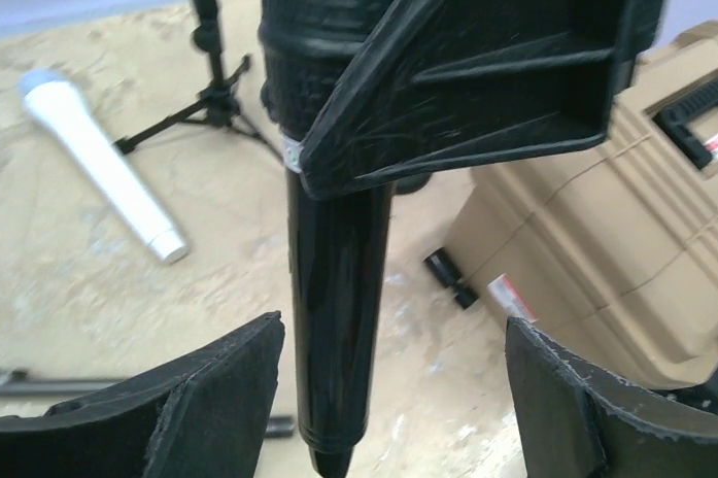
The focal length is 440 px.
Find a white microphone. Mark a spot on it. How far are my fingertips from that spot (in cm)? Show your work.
Where the fingertips would meet: pixel (394, 324), depth ~ 14.8 cm
White microphone: pixel (56, 103), depth ~ 42.2 cm
Forward = object depth - fingertip depth = 42.2 - 14.8 = 27.4 cm
Right of the fingertips ~ -34.2 cm
Down from the fingertips ~ -16.7 cm
Total distance = sqrt(forward**2 + right**2 + down**2) = sqrt(27.4**2 + (-34.2)**2 + (-16.7)**2) = 46.9 cm
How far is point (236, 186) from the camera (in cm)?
48.2
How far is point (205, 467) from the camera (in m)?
0.092
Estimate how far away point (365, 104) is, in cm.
10.2
